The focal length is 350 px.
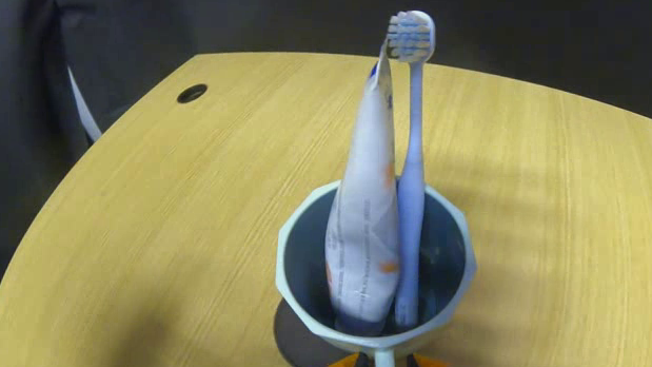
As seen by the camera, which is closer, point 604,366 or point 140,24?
point 604,366

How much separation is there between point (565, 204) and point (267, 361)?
287mm

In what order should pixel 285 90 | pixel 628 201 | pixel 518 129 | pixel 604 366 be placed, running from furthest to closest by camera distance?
pixel 285 90 → pixel 518 129 → pixel 628 201 → pixel 604 366

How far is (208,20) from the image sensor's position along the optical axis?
513 mm

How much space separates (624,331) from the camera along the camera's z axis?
0.161 meters

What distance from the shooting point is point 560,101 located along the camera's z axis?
349mm

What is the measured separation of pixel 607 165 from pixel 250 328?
1.239 feet

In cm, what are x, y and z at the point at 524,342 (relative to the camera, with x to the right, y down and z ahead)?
(13.3, 11.8, 18.3)

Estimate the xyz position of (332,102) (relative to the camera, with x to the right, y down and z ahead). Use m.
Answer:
(0.006, -0.112, 0.415)

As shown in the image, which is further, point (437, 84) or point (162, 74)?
point (162, 74)

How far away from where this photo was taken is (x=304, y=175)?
1.103ft

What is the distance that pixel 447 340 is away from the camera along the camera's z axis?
201 mm

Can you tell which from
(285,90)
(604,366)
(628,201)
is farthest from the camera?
(285,90)

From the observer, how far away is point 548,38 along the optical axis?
1.038 feet

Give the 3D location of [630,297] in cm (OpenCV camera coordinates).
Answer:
(23.4, 9.0, 17.7)

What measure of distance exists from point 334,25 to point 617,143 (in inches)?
16.00

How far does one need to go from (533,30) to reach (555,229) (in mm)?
269

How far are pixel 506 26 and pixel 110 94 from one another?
68.3cm

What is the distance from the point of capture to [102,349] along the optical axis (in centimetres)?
24.4

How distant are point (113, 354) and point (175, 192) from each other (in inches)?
8.13

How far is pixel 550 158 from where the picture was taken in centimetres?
28.9

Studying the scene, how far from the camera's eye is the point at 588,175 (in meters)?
0.266

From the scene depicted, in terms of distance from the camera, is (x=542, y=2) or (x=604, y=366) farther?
(x=542, y=2)
